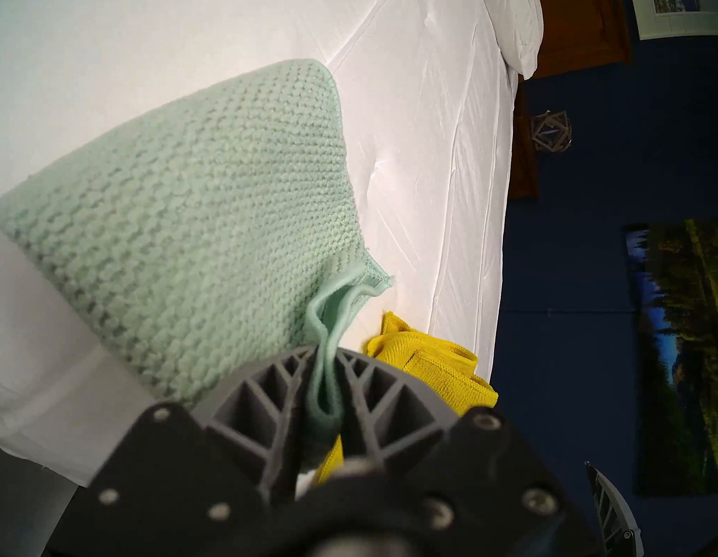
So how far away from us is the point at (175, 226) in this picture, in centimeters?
That's 10.1 centimeters.
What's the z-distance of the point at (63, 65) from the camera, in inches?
Estimated at 3.0 inches.
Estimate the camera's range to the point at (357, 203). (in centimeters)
Somewhere near 25.3 centimeters.
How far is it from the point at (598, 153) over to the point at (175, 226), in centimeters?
It comes to 239.5 centimeters.
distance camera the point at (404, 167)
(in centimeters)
I'd estimate 33.8 centimeters.
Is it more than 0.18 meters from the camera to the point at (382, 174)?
Yep.
